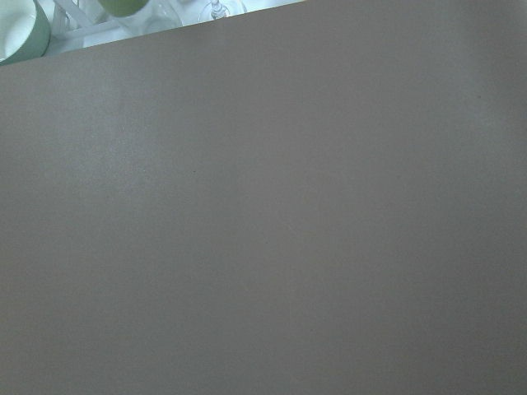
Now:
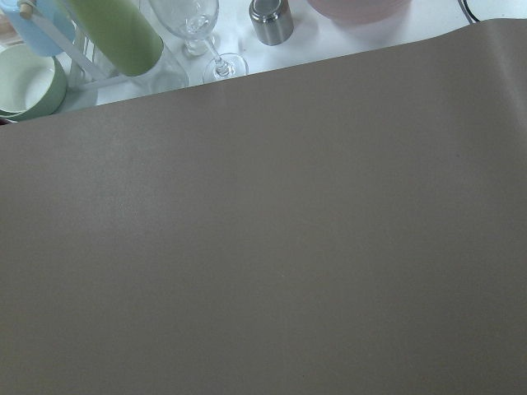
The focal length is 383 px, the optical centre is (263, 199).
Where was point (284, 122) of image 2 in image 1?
[288, 62]
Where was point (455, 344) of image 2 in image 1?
[472, 292]
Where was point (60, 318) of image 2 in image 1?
[49, 274]
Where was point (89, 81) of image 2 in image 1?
[74, 27]
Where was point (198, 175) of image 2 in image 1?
[194, 121]
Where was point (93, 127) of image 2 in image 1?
[79, 72]
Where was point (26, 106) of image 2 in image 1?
[6, 54]
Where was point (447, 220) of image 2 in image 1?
[464, 164]
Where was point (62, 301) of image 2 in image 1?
[51, 256]
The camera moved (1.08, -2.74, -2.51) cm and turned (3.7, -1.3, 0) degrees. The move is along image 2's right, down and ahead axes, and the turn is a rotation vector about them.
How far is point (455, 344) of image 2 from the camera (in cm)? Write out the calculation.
Same point in image 1: (472, 292)
Lens distortion: small
Corrected for the turn = (472, 292) rotated by (-3.7, 1.3, 0) degrees = (487, 320)
Disparity in x = 487 - 455 = 32 px
Pixels from centre = 487 - 263 = 224 px
Depth = (focal length × move right - pixels from centre × move ahead) / disparity = (383 × 1.08 - 224 × (-2.51)) / 32 = (413.64 - (-562.24)) / 32 = 975.88 / 32 = 30.5 cm
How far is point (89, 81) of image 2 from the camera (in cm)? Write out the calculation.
Same point in image 1: (74, 27)
Lens distortion: small
Corrected for the turn = (74, 27) rotated by (-3.7, 1.3, 0) degrees = (89, 58)
Disparity in y = 58 - 81 = -23 px
Pixels from centre = 58 - 199 = -141 px
Depth = (focal length × move down - pixels from centre × move ahead) / disparity = (383 × (-2.74) - (-141) × (-2.51)) / (-23) = (-1049.42 - 353.91) / (-23) = -1403.33 / (-23) = 61.0 cm
